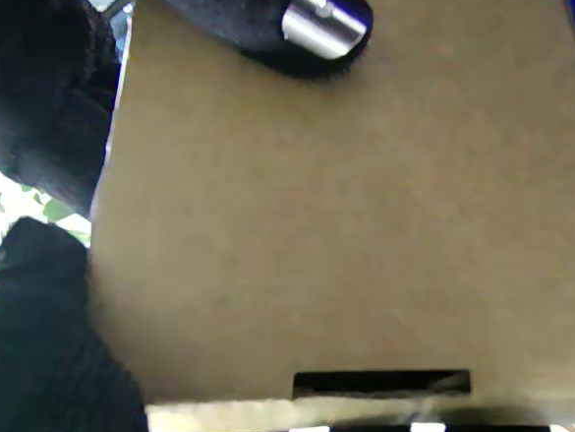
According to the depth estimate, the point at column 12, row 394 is 7 cm from the camera.
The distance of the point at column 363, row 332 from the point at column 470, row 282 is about 2 cm.
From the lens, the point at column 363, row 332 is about 8 cm away.
